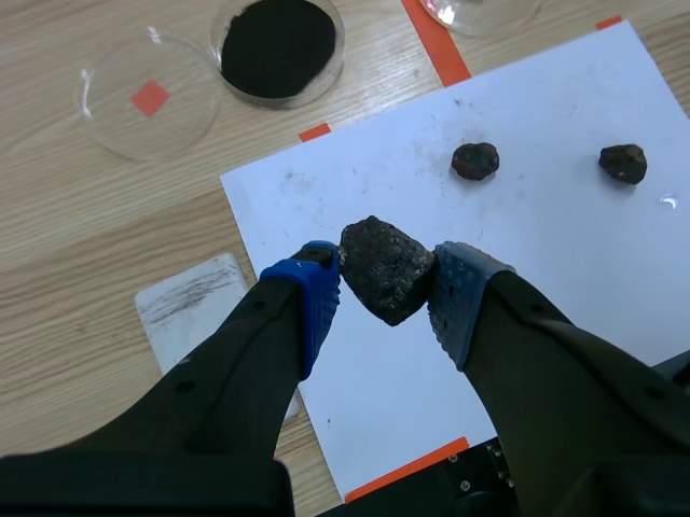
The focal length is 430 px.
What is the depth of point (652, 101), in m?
0.273
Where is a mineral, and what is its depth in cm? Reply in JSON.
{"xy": [383, 264], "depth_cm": 13.8}
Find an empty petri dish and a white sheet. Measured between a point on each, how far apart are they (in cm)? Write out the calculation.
Empty petri dish: at (145, 97), depth ≈ 28.2 cm
White sheet: at (539, 248), depth ≈ 25.4 cm
Difference in the image plane ≈ 27.2 cm
Depth difference = 28.2 - 25.4 = 2.8 cm
Straight-line distance = √(difference in the image plane² + depth difference²) = √(27.2² + 2.8²) = 27.3 cm
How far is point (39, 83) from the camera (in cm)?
28.6
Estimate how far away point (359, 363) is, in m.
0.238
